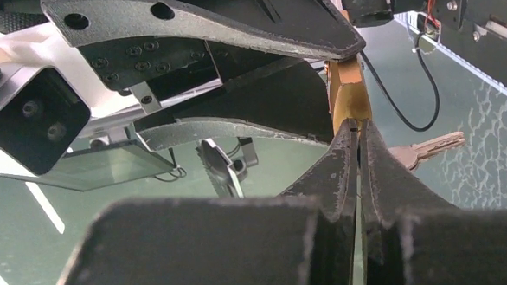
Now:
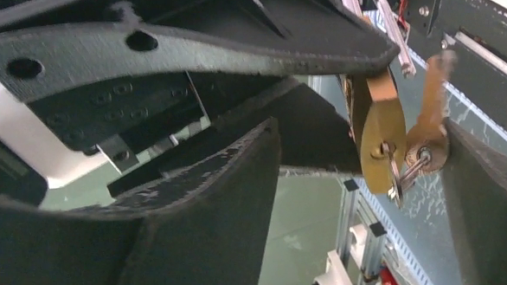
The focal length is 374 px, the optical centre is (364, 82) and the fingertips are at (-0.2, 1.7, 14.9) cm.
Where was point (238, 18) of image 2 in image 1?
[243, 0]
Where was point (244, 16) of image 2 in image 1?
out of view
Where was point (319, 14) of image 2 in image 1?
[309, 4]
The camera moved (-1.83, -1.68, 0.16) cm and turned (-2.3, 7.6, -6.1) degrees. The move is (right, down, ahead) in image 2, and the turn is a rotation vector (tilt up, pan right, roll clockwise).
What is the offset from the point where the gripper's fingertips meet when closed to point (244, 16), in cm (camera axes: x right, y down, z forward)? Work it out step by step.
Same point in image 1: out of view, so can't triangulate
Depth by eye ≈ 13.5 cm
Right of the camera = (x - centre x) × depth / focal length = (244 - 364) × 13.5 / 374 = -4.3 cm
Down from the camera = (y - centre y) × depth / focal length = (16 - 82) × 13.5 / 374 = -2.4 cm
Offset = (right, down, depth) - fingertips = (-4.3, -2.4, 13.5) - (-0.2, 1.7, 14.9) = (-4.1, -4.1, -1.4) cm
Is that point where the fingertips would close? no
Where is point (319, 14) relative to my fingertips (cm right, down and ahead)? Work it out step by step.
Same point in image 1: (309, 4)
Lens distortion: small
Corrected for the turn = (309, 4) rotated by (2.3, -7.6, 6.1) degrees = (266, -23)
Parallax in x = 266 - 319 = -53 px
Pixels from centre = 266 - 364 = -98 px
Depth = (focal length × move right - pixels from centre × move ahead) / parallax = (374 × (-1.83) - (-98) × 0.16) / (-53) = (-684.42 - (-15.68)) / (-53) = -668.74 / (-53) = 12.6 cm
Right of the camera = (x - centre x) × depth / focal length = (319 - 364) × 12.6 / 374 = -1.5 cm
Down from the camera = (y - centre y) × depth / focal length = (14 - 82) × 12.6 / 374 = -2.3 cm
Offset = (right, down, depth) - fingertips = (-1.5, -2.3, 12.6) - (-0.2, 1.7, 14.9) = (-1.3, -4.0, -2.3) cm
Is that point where the fingertips would close? no
